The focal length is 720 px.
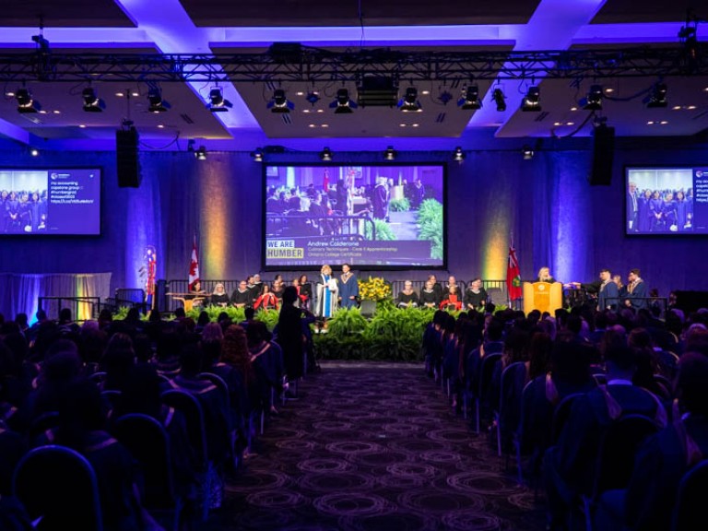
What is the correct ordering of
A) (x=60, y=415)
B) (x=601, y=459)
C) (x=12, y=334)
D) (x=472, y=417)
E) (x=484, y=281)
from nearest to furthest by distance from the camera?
1. (x=60, y=415)
2. (x=601, y=459)
3. (x=12, y=334)
4. (x=472, y=417)
5. (x=484, y=281)

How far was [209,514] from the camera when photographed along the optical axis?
14.5 feet

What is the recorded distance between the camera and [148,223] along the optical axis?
20141mm

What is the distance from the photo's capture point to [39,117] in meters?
16.5

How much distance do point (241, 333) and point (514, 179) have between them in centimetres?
1564

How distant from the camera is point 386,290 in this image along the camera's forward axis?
607 inches

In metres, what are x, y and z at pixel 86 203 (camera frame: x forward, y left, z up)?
(19.61, 7.28, 1.69)

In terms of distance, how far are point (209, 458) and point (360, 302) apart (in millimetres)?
12026

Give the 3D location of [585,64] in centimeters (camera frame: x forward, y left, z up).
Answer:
(1198, -385, 335)

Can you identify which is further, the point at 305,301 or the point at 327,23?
the point at 305,301

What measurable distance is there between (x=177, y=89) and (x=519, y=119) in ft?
25.4

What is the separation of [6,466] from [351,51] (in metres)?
10.3

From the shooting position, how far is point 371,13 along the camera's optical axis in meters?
10.5

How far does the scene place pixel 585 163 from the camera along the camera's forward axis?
64.8 feet

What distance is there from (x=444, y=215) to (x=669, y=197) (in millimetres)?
5984

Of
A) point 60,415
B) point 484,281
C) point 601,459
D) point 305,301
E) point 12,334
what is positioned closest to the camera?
point 60,415

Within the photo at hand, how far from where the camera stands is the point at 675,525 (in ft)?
7.80

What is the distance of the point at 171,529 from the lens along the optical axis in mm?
3990

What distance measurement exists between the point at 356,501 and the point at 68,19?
29.1 feet

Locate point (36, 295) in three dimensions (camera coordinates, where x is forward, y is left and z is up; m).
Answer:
(18.00, 7.93, -0.75)

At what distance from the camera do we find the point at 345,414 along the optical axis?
777cm

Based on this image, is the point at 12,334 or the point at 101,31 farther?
the point at 101,31

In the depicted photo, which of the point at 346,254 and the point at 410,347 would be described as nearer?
the point at 410,347
